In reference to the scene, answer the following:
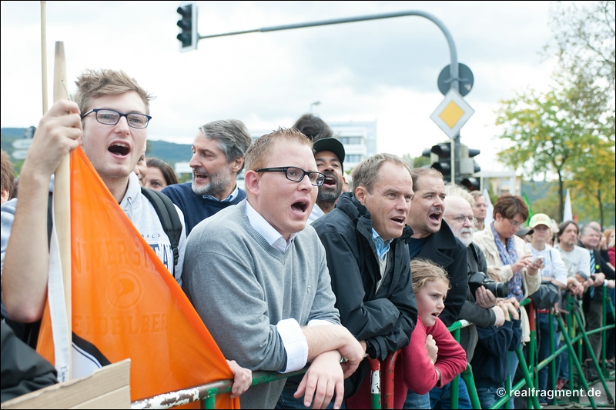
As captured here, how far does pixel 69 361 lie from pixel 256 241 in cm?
101

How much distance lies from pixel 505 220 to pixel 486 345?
175 cm

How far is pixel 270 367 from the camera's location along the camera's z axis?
2506 millimetres

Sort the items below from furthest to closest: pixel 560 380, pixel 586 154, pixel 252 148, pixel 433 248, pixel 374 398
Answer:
pixel 586 154 → pixel 560 380 → pixel 433 248 → pixel 374 398 → pixel 252 148

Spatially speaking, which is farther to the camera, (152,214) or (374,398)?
(374,398)

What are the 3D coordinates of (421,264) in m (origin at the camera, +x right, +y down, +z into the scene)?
(0.78, 0.41, 4.20)

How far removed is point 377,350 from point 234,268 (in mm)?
1242

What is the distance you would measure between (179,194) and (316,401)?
2312 mm

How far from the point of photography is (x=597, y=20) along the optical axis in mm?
21578

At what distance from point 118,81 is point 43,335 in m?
1.15

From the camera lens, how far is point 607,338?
34.5 ft

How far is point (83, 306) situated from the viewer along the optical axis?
2000mm

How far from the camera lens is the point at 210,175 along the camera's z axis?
177 inches

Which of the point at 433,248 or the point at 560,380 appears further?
the point at 560,380

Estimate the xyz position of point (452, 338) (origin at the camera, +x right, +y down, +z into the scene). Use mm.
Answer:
(983, 912, 4145)

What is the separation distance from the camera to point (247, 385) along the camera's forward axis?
2336 mm

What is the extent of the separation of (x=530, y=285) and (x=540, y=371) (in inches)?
60.8

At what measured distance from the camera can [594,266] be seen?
10.9 meters

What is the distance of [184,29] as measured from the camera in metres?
12.7

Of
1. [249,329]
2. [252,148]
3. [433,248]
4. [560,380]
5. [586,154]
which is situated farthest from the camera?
[586,154]

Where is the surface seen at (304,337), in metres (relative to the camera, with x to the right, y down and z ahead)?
(-0.01, 0.57, 2.60)

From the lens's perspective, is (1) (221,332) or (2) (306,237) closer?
(1) (221,332)

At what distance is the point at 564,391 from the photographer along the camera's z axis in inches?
282
